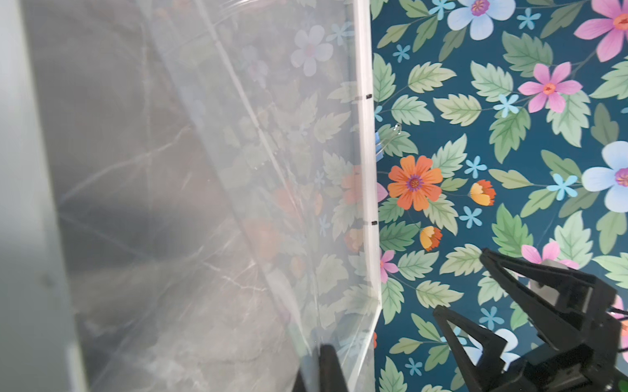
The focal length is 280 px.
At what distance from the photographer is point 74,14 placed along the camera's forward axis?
80 millimetres

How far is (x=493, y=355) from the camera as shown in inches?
10.47

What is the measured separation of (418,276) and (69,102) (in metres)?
0.482

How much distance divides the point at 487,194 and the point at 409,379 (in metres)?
0.322

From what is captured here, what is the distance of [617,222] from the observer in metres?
0.359

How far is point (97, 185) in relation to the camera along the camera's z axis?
8.3 cm

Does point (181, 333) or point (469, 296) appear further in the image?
point (469, 296)

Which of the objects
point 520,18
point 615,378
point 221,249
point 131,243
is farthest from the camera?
point 520,18

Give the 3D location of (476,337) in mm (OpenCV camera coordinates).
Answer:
(172, 141, 281)

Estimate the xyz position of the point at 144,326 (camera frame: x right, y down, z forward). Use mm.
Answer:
(-57, 42, 94)

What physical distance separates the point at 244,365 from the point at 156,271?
7.3 cm

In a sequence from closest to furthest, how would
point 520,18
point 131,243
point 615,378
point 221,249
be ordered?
point 131,243, point 221,249, point 615,378, point 520,18

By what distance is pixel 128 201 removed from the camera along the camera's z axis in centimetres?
9.1

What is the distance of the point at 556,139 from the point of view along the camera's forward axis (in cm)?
38.6

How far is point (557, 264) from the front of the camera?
0.387 meters

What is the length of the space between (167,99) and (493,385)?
0.321 metres

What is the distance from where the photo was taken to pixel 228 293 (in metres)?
0.132

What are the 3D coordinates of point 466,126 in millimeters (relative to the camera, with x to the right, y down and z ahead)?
(242, -103, 431)

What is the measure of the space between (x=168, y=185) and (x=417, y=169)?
0.425 meters

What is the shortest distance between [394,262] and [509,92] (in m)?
0.306

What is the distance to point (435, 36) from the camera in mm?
448

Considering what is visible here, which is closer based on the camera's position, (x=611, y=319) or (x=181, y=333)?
(x=181, y=333)
